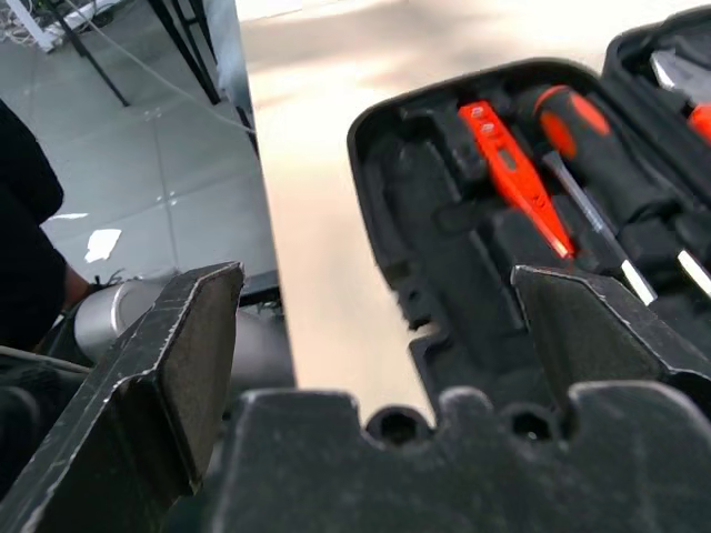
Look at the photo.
the spot at column 311, row 194 distance from viewpoint:
0.252 m.
camera range to the spot at column 374, row 144:
0.242 m.
d(the spot at column 552, row 310, the spot at column 414, row 178):
0.158 m.
3D distance between the spot at column 396, row 343 and the spot at column 311, row 194:
0.103 m.
measured depth of the spot at column 369, row 190:
0.220 m.
the spot at column 323, row 392 z distance from camera:
0.054 m.
